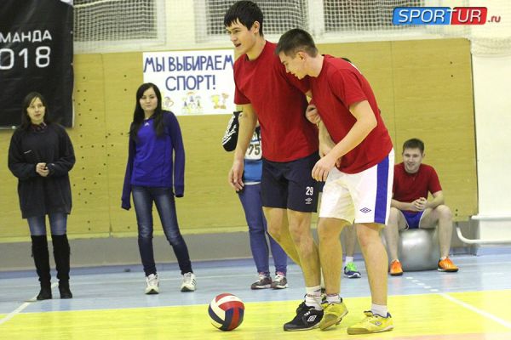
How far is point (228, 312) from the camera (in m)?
7.701
